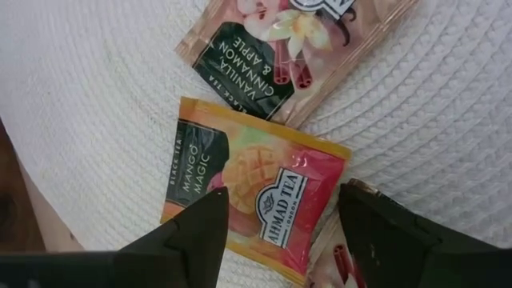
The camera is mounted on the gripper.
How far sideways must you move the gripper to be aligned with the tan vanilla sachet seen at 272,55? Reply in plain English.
The side offset from the fingertips to the tan vanilla sachet seen at 272,55 works out to 0.2 in to the left.

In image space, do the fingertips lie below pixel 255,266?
No.

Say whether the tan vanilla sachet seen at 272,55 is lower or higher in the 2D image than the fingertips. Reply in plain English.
The tan vanilla sachet seen at 272,55 is higher in the 2D image.

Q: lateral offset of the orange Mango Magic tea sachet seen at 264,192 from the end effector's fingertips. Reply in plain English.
The side-to-side move that centers the gripper on the orange Mango Magic tea sachet seen at 264,192 is 0.3 in to the left.

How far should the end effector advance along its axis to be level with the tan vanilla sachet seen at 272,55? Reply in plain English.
The tan vanilla sachet seen at 272,55 lies ahead of the gripper tips, along the gripper axis, by 0.5 in.

